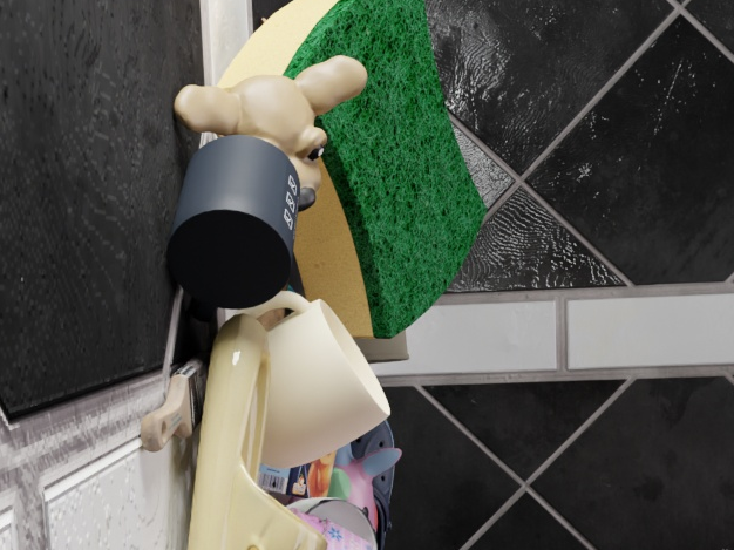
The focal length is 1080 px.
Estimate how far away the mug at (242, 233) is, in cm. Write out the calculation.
Endpoints: (234, 135), (234, 310)
Actual size ≈ 10.5 cm
Size in the image = 310 − 135 = 175 px
Depth = focal length × actual size / size in the image = 1080 × 10.5 / 175 = 64.8 cm
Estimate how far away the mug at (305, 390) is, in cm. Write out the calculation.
Endpoints: (266, 301), (334, 452)
Actual size ≈ 11.4 cm
Size in the image = √((334 − 266)² + (452 − 301)²) = 166 px
Depth = focal length × actual size / size in the image = 1080 × 11.4 / 166 = 74.2 cm
